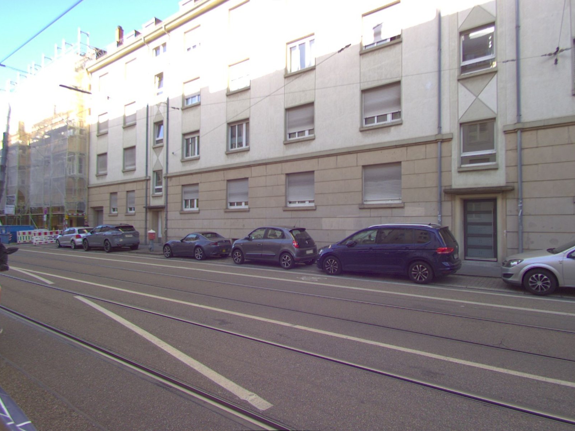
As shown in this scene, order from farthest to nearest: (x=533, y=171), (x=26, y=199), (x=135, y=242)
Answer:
(x=26, y=199), (x=135, y=242), (x=533, y=171)

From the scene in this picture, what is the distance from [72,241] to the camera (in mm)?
23501

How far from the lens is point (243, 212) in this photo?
1939 cm

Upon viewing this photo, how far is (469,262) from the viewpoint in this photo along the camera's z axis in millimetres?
12811

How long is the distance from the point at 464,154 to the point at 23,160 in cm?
4368

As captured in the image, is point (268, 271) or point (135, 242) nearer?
point (268, 271)

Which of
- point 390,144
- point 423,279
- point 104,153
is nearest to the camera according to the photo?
point 423,279

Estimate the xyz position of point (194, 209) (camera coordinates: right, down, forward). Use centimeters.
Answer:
(-582, -34, 2226)

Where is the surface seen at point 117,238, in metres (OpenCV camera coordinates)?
(-9.78, 1.27, 20.36)

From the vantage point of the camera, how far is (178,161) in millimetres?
23039

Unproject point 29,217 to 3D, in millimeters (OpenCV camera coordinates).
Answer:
(-24262, 188, 33115)

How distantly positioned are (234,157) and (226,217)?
10.9 feet

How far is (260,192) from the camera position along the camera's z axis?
18.8 m

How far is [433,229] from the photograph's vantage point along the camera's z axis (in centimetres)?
1008

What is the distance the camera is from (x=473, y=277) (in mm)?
10861

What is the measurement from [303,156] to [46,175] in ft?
85.3

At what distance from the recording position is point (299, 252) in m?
12.9

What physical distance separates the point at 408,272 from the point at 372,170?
6.13 metres

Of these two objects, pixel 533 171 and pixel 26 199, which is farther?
pixel 26 199

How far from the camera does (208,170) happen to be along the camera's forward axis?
21030 mm

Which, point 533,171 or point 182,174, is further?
point 182,174

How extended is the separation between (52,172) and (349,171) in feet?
89.3

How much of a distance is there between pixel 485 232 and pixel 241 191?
11906 mm
